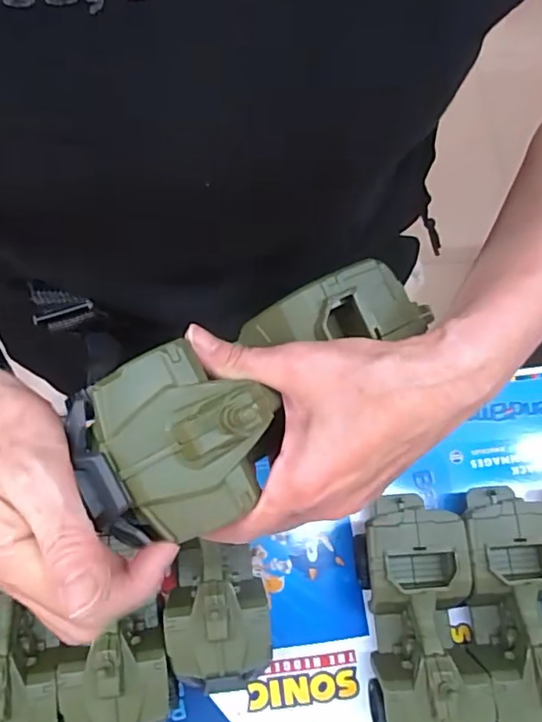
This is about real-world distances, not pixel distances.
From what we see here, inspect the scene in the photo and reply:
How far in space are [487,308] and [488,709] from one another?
318 millimetres

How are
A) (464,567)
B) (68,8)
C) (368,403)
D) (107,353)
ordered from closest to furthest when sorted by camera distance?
(68,8), (368,403), (107,353), (464,567)

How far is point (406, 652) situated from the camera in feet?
1.401

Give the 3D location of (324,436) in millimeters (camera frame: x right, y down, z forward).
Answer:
(22, 32, 233)

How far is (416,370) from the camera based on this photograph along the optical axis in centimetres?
23.1

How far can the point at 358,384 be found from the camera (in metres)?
0.233

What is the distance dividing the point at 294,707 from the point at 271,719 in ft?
0.070

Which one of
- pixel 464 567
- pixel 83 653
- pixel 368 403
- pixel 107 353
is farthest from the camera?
pixel 464 567

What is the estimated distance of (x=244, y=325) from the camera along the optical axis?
0.292 metres

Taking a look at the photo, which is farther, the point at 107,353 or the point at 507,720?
the point at 507,720

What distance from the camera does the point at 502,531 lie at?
0.437 meters

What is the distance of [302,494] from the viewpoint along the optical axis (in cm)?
23.0

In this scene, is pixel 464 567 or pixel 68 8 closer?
pixel 68 8

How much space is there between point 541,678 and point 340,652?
15.2 cm

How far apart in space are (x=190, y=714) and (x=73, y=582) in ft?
1.081

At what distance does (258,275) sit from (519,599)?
1.114 feet

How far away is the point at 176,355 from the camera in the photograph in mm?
234

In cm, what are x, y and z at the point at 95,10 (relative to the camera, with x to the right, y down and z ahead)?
(-4.6, -9.2, 15.2)

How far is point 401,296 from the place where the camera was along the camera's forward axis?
0.297 m

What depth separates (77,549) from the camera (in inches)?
7.46

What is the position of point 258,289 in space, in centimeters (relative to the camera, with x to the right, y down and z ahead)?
(-0.7, -3.5, 27.8)

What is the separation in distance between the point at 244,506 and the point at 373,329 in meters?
0.112
